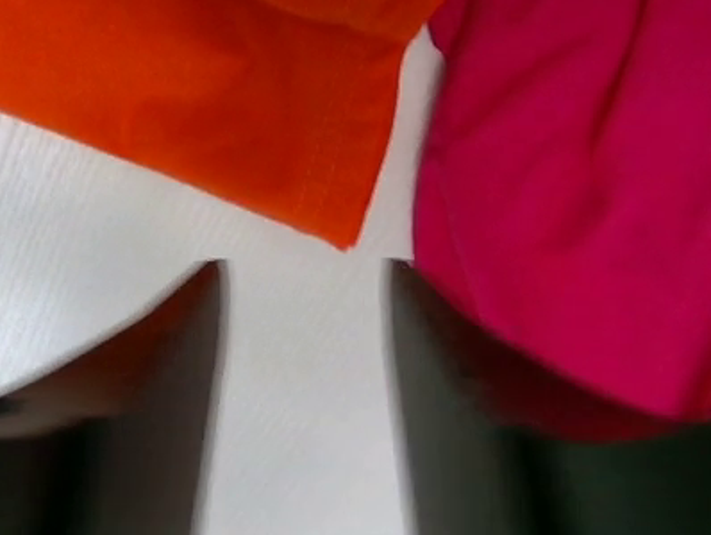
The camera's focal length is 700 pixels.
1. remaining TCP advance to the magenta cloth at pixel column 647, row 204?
6.2 cm forward.
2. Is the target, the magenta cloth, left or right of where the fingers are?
Right, no doubt.
